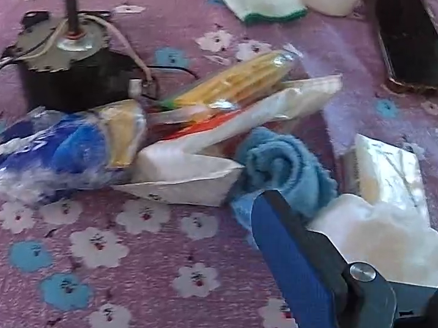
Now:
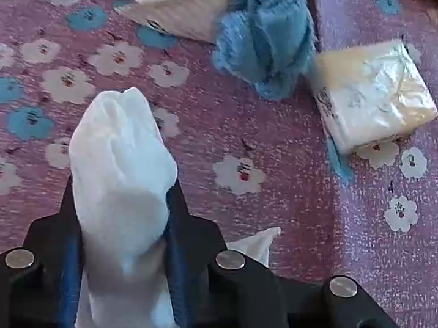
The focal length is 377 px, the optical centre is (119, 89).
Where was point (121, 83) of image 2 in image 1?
[154, 241]
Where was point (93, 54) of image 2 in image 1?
[119, 211]
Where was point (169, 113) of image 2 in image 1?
[207, 267]
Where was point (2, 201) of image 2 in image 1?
out of view
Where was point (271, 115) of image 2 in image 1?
hidden
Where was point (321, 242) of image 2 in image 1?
out of view
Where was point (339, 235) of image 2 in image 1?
out of view
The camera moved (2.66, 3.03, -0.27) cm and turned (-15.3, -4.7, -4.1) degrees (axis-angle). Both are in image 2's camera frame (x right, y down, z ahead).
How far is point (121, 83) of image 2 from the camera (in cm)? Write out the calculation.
Match in image 1: (154, 241)
Lens distortion: too large to triangulate
Estimated depth ≈ 18.2 cm
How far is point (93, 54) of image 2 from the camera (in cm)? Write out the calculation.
Match in image 1: (119, 211)
Lens distortion: too large to triangulate
Estimated depth ≈ 19.6 cm
